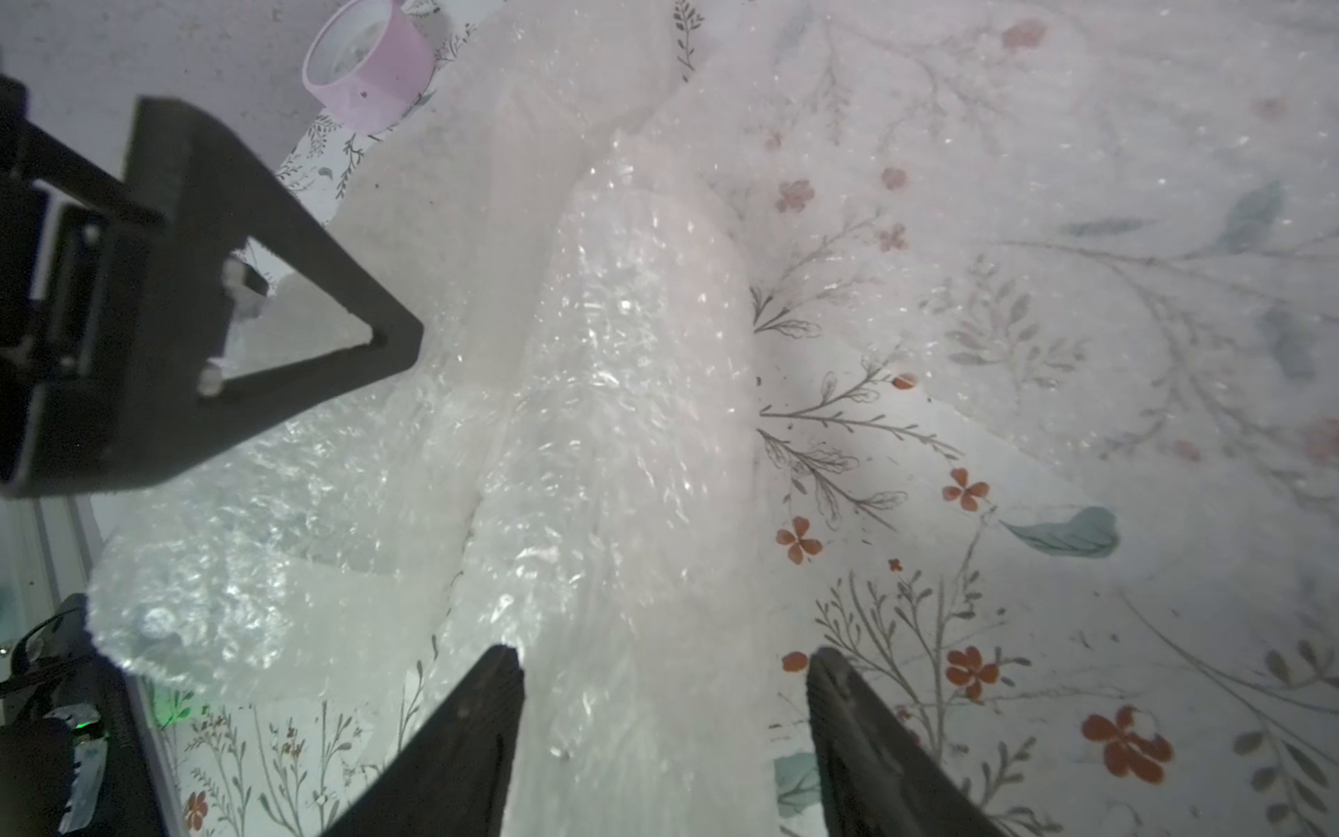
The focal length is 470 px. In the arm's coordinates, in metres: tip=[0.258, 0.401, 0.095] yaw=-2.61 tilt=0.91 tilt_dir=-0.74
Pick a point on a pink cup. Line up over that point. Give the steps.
Pink cup: at (369, 62)
Spot straight below the gripper: (743, 653)
Offset right in the image: about -0.215 m
Offset up in the image: about 0.323 m
Image right, in the arm's axes = (cos(yaw), sin(yaw)) = (cos(-2.61), sin(-2.61)) = (-0.862, -0.507)
Image up, in the arm's axes = (-sin(yaw), cos(yaw)) = (0.507, -0.862)
Move = offset right * image right + offset up * image up = -0.215 * (-0.862, -0.507) + 0.323 * (0.507, -0.862) = (0.349, -0.169) m
Target = tip + move = (0.258, 0.401) + (0.349, -0.169) = (0.607, 0.232) m
Length of the move = sqrt(0.349^2 + (-0.169)^2) = 0.388 m
Lined up already (within 0.02 m)? 0.388 >= 0.02, so no
